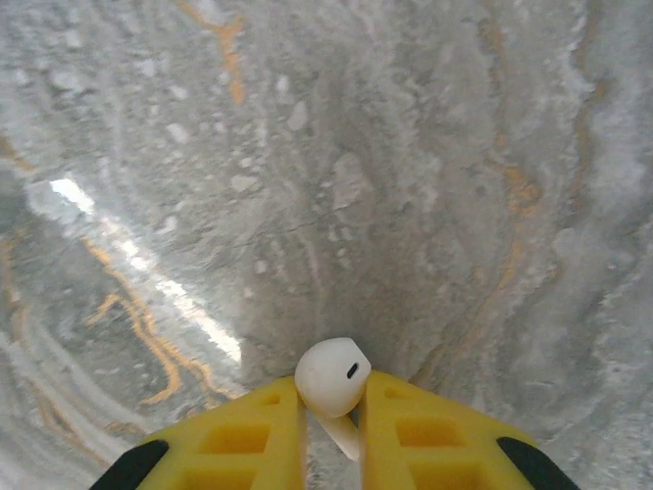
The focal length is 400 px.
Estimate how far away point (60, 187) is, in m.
0.083
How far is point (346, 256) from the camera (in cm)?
8.4
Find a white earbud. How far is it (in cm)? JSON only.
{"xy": [332, 373], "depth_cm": 8.3}
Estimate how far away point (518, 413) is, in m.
0.095
